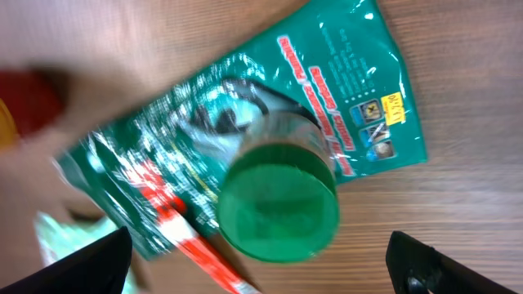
Would a sideways shift to the camera's right take the gripper away from or toward the yellow label @ <393, 100>?
(A) away from
(B) toward

(B) toward

Where would you grab the yellow label @ <393, 100>, its left or right side, to pull it out toward the nearest side edge of the image?
(A) left
(B) right

(B) right

